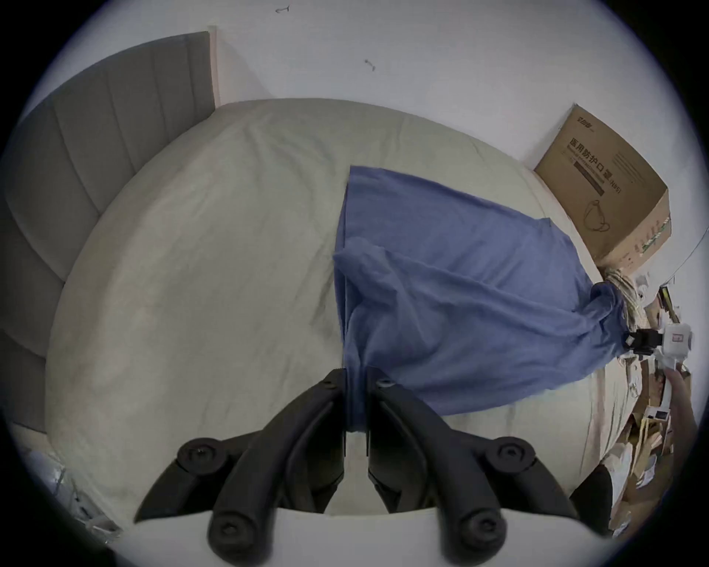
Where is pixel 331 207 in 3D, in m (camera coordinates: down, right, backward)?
(-0.100, -0.031, -0.259)

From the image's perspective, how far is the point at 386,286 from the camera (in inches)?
7.74

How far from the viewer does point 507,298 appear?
22.5 centimetres

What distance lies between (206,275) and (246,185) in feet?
0.513

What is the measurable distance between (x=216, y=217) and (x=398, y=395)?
28.2 centimetres

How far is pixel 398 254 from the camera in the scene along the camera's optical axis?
23.1 cm

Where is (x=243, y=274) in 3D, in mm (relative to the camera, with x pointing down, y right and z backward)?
(-10, -114, -196)

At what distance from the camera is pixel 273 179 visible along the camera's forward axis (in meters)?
0.273

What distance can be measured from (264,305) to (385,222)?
0.178 m

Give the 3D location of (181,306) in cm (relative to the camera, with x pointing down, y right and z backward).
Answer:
(2.3, -17.8, -16.7)

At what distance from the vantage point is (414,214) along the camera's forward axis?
0.921 ft

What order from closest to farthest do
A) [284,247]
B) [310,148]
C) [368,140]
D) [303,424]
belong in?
[303,424] < [284,247] < [310,148] < [368,140]

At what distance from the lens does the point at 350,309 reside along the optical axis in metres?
0.191

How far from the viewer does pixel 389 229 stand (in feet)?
0.841

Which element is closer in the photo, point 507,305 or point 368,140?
point 507,305

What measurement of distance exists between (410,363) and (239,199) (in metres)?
0.290

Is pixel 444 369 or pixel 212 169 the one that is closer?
pixel 444 369

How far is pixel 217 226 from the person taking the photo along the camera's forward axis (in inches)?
8.68

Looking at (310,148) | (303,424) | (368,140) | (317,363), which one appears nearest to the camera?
(303,424)

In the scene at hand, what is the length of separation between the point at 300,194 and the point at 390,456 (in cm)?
29.0

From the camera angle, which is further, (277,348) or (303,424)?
(277,348)

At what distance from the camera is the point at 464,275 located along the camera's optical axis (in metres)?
0.225

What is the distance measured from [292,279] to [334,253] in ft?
0.176
